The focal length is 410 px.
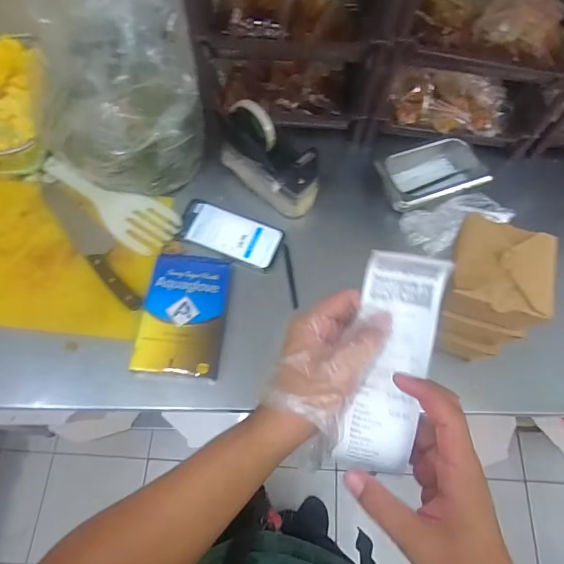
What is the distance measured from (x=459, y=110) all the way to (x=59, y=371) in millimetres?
783

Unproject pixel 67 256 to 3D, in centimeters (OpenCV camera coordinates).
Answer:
(-34.2, -4.0, 66.0)

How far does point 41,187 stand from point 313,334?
1.911 ft

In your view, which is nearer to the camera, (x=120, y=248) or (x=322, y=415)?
(x=322, y=415)

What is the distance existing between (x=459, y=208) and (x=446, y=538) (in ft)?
1.689

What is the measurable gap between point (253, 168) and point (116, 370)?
38.9cm

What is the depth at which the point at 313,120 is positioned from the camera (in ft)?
2.459

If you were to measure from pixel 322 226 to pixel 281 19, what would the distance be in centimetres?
36.9

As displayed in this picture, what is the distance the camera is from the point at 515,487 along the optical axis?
1.249 meters

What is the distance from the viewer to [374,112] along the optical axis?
27.27 inches

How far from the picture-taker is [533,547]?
1.200 metres

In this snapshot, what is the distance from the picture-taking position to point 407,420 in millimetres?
303

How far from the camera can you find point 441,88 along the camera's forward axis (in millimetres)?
713

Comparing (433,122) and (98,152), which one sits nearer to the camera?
(98,152)

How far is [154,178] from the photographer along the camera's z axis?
0.643 meters

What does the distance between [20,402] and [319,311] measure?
1.794ft

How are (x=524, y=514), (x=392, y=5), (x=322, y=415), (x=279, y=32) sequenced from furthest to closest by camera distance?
(x=524, y=514) > (x=279, y=32) > (x=392, y=5) > (x=322, y=415)

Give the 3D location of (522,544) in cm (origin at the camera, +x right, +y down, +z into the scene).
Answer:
(70.3, 76.9, 120.9)

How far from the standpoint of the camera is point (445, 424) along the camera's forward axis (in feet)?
0.875

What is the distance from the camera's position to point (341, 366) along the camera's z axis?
28.4 centimetres

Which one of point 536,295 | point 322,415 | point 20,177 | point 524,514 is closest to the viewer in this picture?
point 322,415

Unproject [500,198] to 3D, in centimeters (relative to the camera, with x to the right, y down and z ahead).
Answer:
(41.6, -15.9, 78.8)

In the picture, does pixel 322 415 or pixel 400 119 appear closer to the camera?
pixel 322 415
